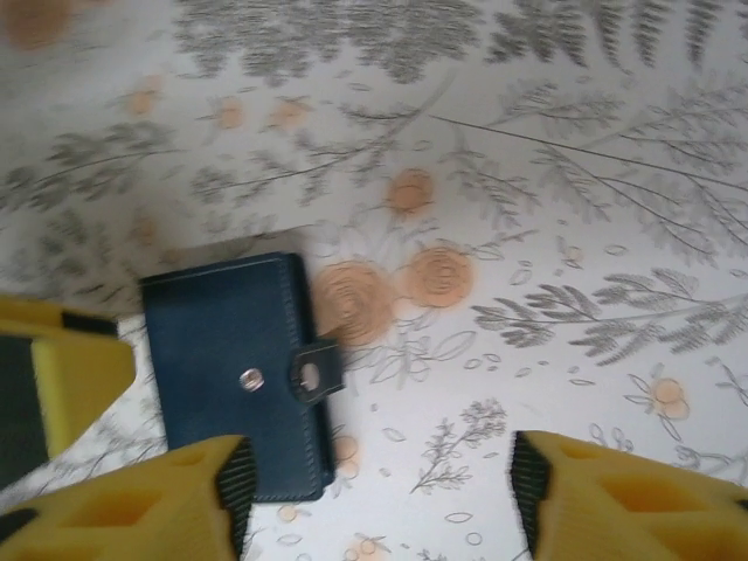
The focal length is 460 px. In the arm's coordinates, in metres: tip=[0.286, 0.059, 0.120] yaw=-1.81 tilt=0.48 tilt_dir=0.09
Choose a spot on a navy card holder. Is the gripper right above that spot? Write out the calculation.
Navy card holder: at (234, 362)
Spot straight below the gripper: (421, 364)
Offset right in the picture ≈ -0.080 m
Offset up in the picture ≈ 0.002 m
Picture right, in the arm's axes = (cos(yaw), sin(yaw)) = (cos(-1.81), sin(-1.81)) = (-0.237, -0.972)
Picture up, in the arm's axes = (-sin(yaw), cos(yaw)) = (0.972, -0.237)
Move = offset right * picture right + offset up * picture up = -0.080 * (-0.237, -0.972) + 0.002 * (0.972, -0.237) = (0.021, 0.077) m
Target = tip + move = (0.286, 0.059) + (0.021, 0.077) = (0.307, 0.136) m
Length of the move = sqrt(0.021^2 + 0.077^2) = 0.080 m
Lined up (within 0.02 m)? 0.080 >= 0.02, so no
